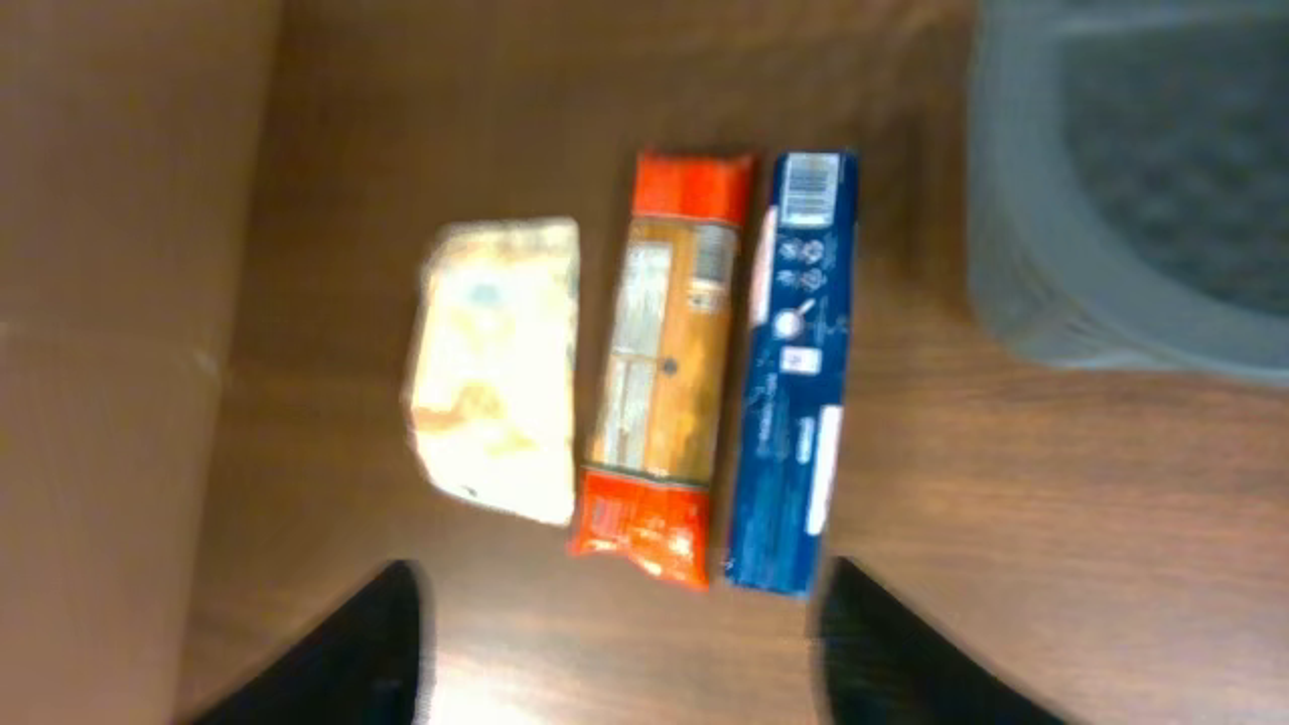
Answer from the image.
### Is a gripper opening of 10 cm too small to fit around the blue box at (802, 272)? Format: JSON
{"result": false}

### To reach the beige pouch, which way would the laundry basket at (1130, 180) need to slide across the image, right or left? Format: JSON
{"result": "left"}

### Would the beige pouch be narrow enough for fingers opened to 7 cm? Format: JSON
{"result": false}

